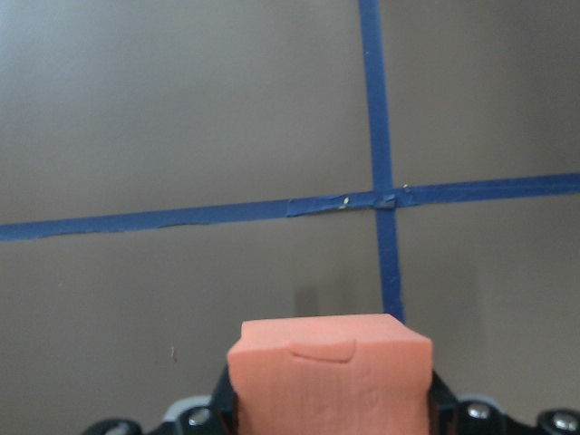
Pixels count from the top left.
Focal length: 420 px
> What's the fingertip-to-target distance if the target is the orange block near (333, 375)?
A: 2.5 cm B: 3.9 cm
B: 3.9 cm
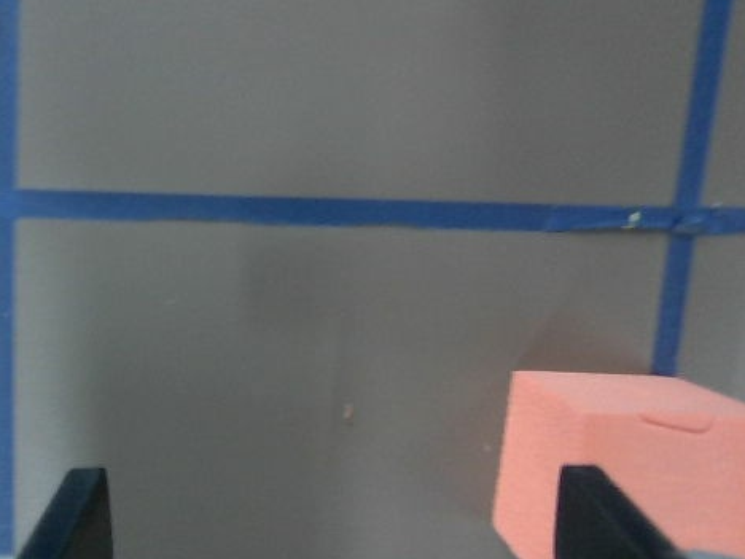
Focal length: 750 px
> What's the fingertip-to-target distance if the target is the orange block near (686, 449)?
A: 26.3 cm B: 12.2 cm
B: 12.2 cm
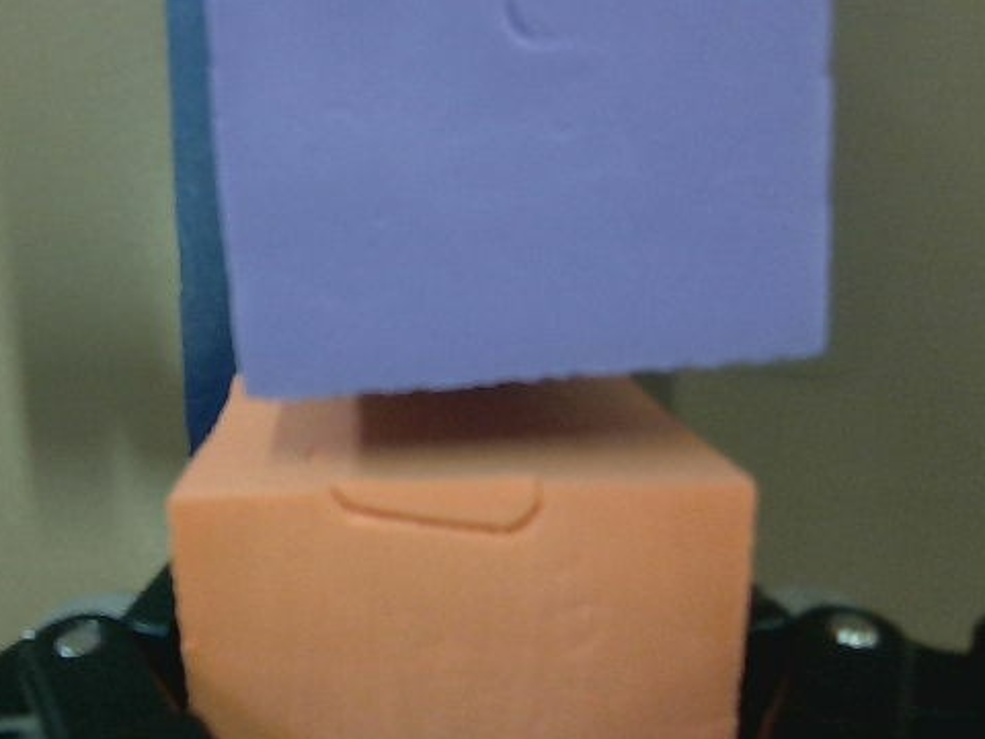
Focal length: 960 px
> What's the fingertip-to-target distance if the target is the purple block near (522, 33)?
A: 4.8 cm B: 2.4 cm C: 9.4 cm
C: 9.4 cm
